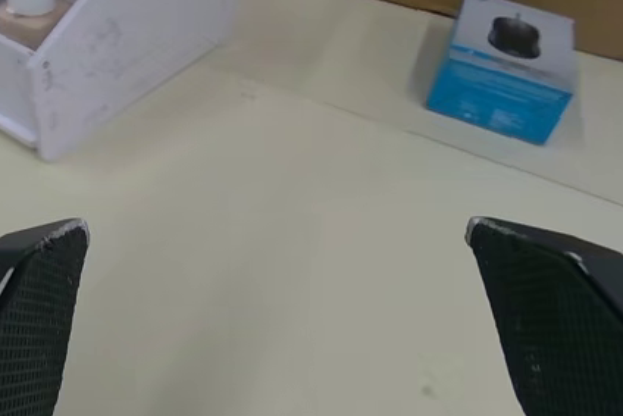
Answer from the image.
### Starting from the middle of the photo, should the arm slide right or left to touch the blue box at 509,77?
Right.

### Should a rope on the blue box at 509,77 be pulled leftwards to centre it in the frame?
Yes.

